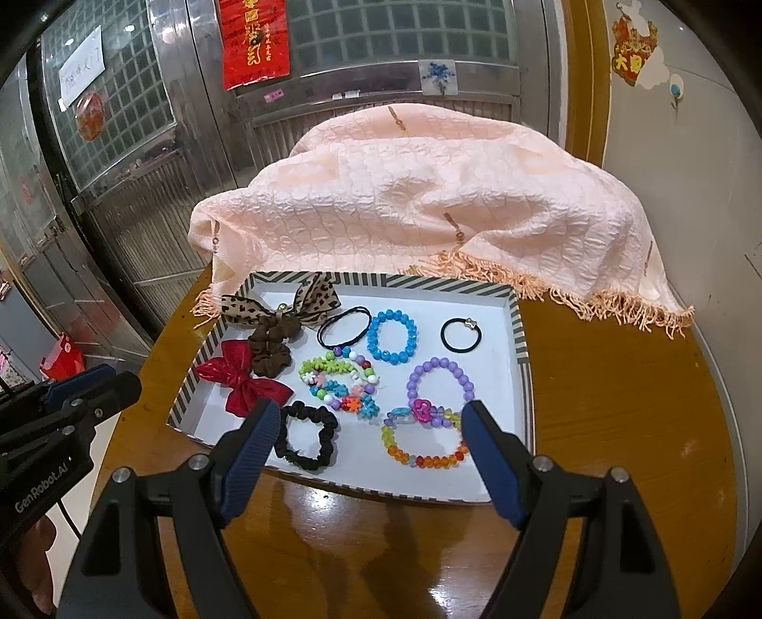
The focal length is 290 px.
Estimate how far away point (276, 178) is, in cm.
38.2
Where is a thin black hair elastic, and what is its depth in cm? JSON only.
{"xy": [353, 310], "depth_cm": 34.0}
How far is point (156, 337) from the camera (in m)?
1.21
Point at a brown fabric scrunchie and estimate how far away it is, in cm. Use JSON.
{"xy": [265, 342], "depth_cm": 30.0}
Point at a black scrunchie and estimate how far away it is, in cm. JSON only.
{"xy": [318, 415], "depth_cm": 25.2}
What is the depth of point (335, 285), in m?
0.35
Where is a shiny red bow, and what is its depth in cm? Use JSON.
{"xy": [231, 368], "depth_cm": 28.2}
